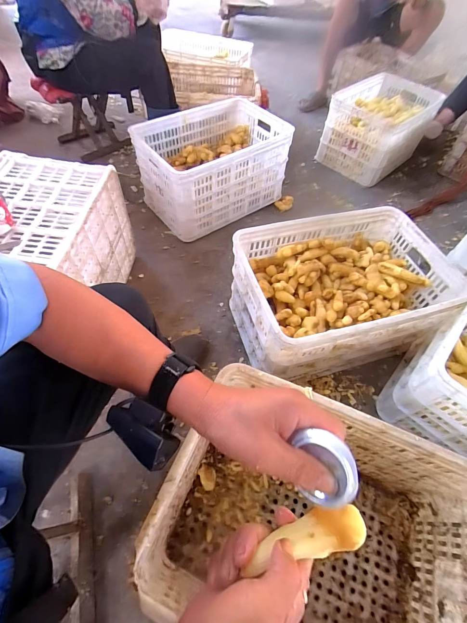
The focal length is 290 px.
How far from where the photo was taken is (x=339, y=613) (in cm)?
57.2

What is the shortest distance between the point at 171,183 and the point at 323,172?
862 millimetres

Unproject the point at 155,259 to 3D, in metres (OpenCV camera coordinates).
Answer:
(-0.286, -0.189, 1.073)

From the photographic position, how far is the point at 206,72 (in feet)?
4.67

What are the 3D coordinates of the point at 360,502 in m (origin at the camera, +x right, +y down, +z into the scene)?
(0.293, 0.441, 0.678)

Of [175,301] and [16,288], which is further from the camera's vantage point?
[175,301]

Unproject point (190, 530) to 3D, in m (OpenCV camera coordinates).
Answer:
(-0.093, 0.471, 0.632)

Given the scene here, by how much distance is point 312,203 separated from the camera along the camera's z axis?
132.2cm

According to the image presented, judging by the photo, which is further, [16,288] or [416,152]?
[416,152]

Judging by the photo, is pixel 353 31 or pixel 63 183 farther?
pixel 353 31

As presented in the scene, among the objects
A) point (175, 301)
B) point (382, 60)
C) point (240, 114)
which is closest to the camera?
point (175, 301)

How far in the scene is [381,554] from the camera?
0.63 metres

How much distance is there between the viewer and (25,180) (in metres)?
0.74

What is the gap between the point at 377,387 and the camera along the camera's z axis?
877 mm

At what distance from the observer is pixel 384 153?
1309 mm

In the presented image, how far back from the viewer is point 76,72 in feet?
3.60

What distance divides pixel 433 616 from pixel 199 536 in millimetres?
439

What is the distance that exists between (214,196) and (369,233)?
1.798 ft

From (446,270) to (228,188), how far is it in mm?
741

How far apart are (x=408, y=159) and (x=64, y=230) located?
1715 mm

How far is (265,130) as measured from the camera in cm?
121.6

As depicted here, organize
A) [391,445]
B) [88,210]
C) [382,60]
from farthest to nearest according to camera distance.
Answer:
[382,60], [88,210], [391,445]

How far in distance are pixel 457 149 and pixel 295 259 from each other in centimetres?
124.5
